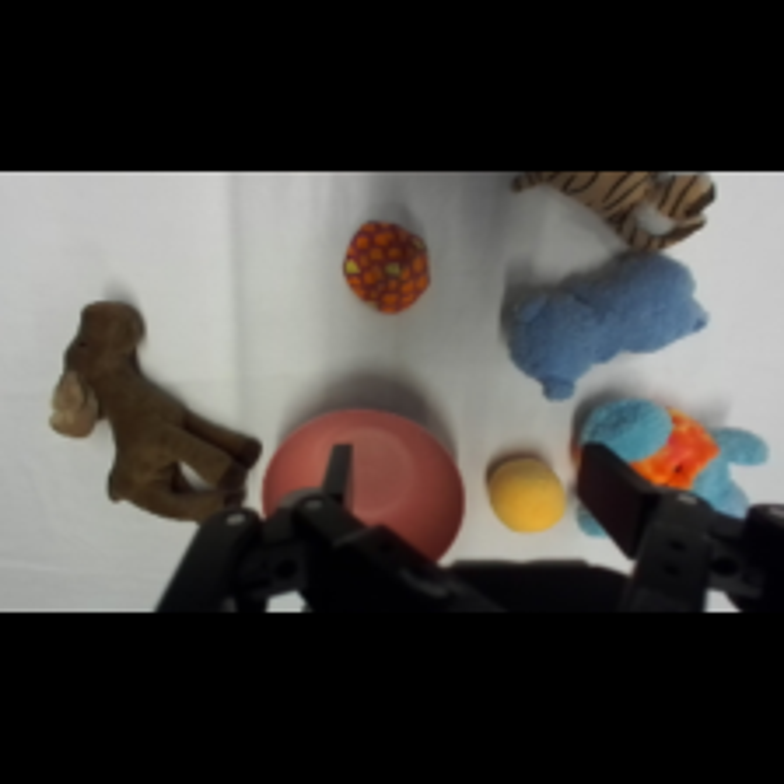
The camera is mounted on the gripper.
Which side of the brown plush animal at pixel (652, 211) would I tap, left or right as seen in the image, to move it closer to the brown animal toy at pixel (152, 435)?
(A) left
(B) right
B
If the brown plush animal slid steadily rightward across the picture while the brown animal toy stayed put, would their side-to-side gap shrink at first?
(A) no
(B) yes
A
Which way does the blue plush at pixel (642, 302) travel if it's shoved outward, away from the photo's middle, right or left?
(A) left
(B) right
B
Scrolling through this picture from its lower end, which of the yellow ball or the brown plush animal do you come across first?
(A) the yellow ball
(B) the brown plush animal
A
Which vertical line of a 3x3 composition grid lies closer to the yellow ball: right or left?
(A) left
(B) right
B
